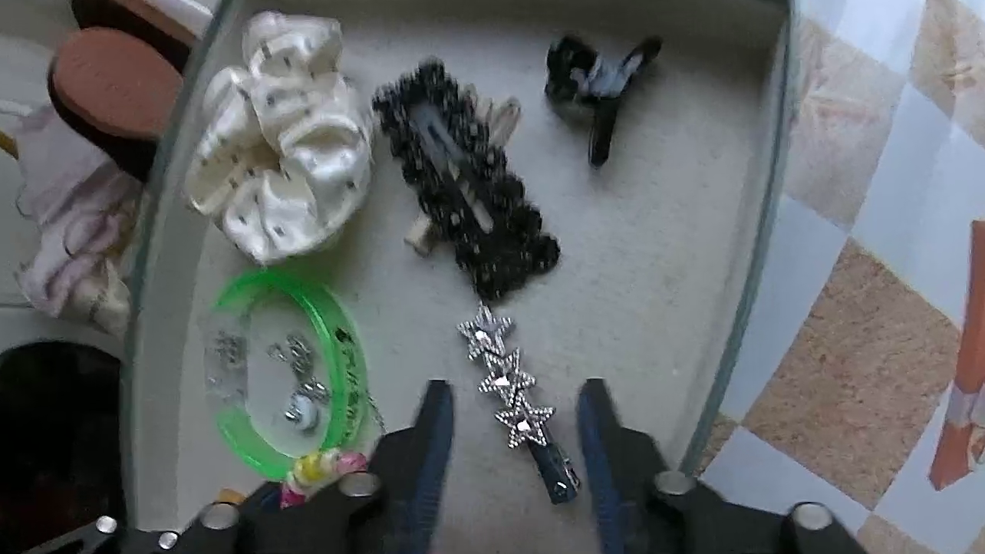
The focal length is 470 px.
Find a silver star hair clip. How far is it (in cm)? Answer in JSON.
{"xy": [485, 333], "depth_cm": 14.3}
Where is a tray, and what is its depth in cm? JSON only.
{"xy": [642, 305], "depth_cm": 13.2}
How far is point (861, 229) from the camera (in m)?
0.118
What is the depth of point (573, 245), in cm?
13.8
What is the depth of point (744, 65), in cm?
12.0
